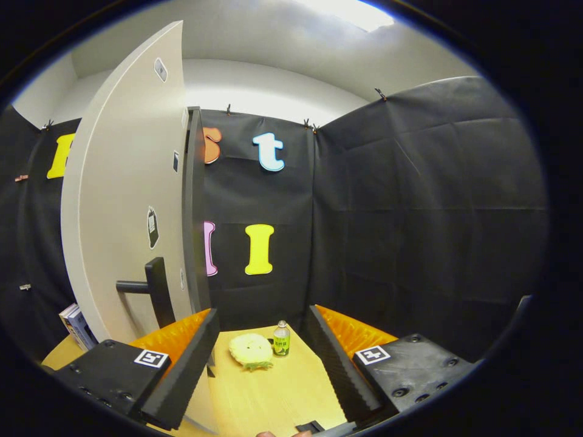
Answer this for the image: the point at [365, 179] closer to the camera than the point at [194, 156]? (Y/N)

N

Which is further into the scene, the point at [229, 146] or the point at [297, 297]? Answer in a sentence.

The point at [297, 297] lies farther out.

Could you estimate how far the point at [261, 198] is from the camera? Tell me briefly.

Close to 109.0 centimetres.

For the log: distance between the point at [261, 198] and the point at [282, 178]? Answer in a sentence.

I'd say 19.3 centimetres.

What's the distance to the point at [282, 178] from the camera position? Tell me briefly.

Around 115.5 centimetres.

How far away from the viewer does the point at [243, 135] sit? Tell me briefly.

Around 105.2 centimetres.

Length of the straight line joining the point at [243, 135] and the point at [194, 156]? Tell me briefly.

74.7 centimetres or so.

